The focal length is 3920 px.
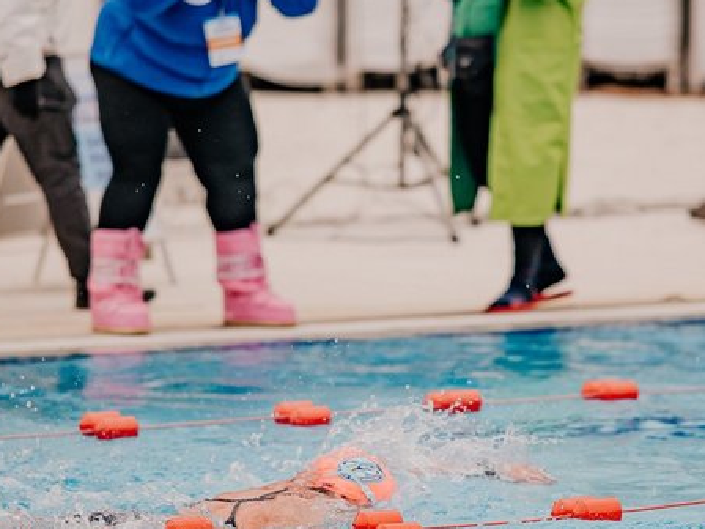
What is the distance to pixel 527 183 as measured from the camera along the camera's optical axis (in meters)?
14.7

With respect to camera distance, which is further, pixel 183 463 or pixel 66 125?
pixel 66 125

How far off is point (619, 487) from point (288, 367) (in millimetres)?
2933

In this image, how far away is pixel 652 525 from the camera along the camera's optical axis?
1000 cm

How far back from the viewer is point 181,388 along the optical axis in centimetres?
1305

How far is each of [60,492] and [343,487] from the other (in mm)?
1018

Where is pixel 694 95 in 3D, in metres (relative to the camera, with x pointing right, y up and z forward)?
(2.99, 1.48, 34.27)

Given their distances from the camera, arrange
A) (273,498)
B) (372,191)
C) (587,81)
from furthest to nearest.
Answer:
1. (587,81)
2. (372,191)
3. (273,498)

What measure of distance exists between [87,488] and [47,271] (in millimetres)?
6599

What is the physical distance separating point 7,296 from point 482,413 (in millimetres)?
3903

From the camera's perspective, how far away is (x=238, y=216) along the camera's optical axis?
14133 millimetres

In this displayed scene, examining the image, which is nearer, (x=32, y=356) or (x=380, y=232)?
(x=32, y=356)

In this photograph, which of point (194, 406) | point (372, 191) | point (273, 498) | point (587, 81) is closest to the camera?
point (273, 498)

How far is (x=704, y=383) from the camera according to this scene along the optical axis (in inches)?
529

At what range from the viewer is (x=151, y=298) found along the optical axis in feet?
50.2

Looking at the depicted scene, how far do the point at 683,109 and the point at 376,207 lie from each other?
11153mm

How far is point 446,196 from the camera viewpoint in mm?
22503

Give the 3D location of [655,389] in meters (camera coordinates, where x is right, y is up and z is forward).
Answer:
(1.01, -0.42, 13.11)

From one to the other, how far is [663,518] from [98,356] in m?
4.01

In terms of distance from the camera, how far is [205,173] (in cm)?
1397

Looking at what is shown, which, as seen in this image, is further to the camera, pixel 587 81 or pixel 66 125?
pixel 587 81

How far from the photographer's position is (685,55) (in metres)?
34.6

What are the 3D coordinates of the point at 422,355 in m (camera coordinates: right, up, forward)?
(0.25, -0.32, 14.01)
